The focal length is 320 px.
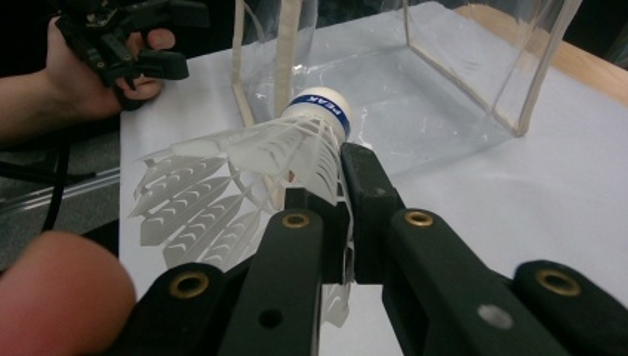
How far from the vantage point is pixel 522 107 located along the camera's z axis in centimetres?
29.5

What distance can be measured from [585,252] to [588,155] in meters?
0.109

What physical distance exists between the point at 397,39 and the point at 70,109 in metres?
0.416

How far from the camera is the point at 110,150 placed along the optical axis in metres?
1.337

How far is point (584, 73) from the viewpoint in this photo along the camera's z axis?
1.320 ft

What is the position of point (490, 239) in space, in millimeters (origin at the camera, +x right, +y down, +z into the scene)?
(134, 46, 241)

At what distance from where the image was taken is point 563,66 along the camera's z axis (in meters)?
0.413

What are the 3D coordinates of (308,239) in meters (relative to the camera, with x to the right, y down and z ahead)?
(-0.001, 0.013, 0.069)

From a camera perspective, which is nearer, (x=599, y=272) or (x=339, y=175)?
(x=339, y=175)

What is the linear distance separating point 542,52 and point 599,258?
0.523ft

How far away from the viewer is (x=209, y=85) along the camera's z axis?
40.7cm

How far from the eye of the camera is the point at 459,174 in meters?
0.285

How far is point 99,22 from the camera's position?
0.297 m

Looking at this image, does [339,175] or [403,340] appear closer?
[403,340]

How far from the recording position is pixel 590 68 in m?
0.407

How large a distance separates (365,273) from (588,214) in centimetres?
26.0

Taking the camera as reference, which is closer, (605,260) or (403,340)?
(403,340)

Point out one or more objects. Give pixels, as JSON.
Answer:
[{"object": "shuttlecock", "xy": [289, 152]}]
